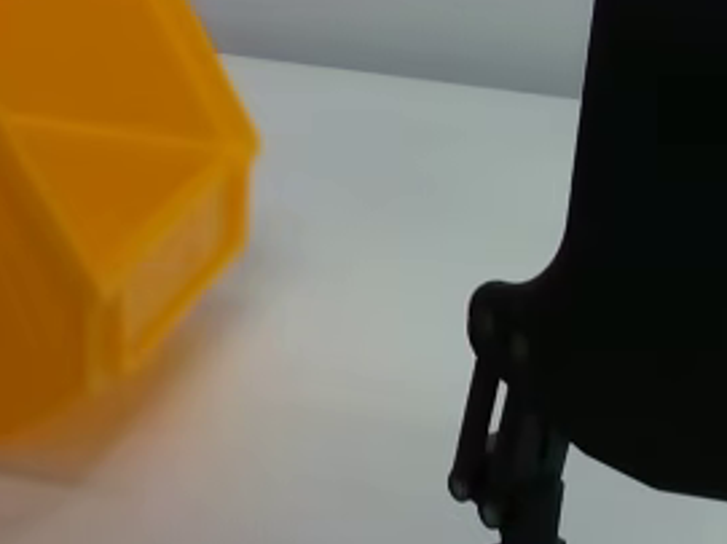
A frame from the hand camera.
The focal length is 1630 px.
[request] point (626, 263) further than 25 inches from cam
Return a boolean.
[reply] False
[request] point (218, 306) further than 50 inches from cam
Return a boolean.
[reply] False
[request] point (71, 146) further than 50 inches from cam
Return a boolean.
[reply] False
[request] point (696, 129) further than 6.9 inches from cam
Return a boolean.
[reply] True
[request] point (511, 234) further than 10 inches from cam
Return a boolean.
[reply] True
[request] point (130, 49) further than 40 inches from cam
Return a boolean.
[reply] False
